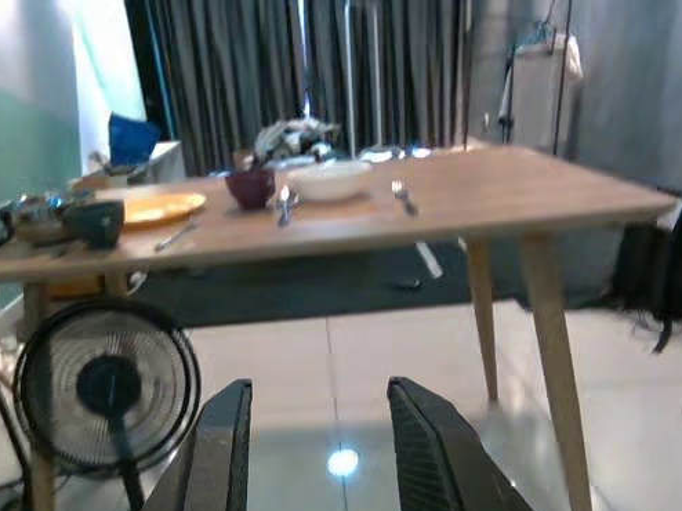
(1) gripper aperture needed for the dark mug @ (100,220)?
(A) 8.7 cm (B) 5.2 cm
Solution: (A) 8.7 cm
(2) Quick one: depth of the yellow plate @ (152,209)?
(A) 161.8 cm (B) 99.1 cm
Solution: (B) 99.1 cm
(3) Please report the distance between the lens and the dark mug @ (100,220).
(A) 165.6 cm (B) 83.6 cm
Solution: (B) 83.6 cm
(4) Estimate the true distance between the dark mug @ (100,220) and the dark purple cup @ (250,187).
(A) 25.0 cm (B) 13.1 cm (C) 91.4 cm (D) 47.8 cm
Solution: (A) 25.0 cm
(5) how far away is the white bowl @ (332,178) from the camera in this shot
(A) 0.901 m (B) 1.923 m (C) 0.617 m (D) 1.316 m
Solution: (A) 0.901 m
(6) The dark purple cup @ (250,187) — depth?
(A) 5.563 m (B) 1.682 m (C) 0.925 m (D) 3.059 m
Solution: (C) 0.925 m
